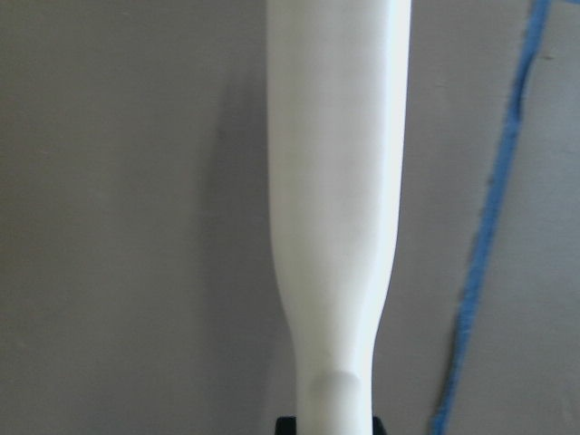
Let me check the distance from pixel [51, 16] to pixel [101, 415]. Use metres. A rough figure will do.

0.24

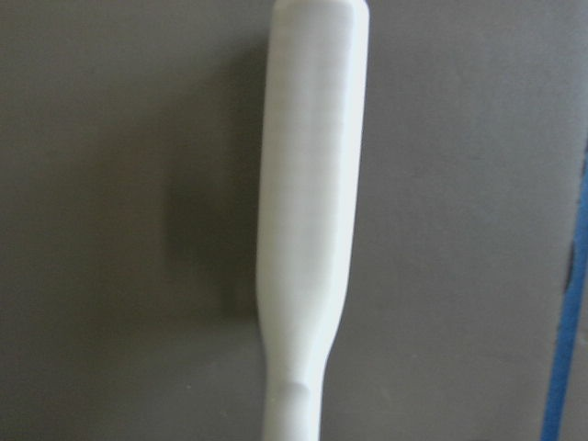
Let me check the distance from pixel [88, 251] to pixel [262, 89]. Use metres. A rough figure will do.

0.13

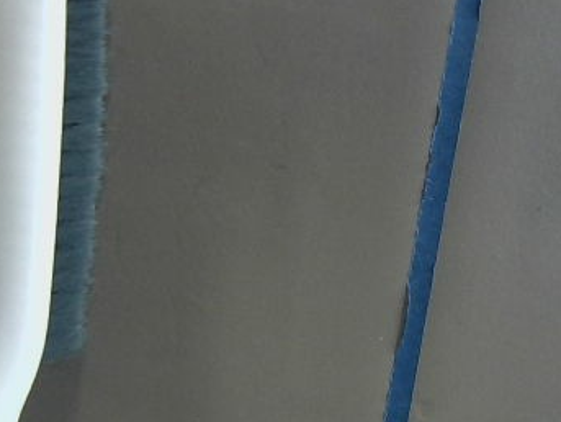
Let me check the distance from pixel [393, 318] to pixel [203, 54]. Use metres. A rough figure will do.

0.13

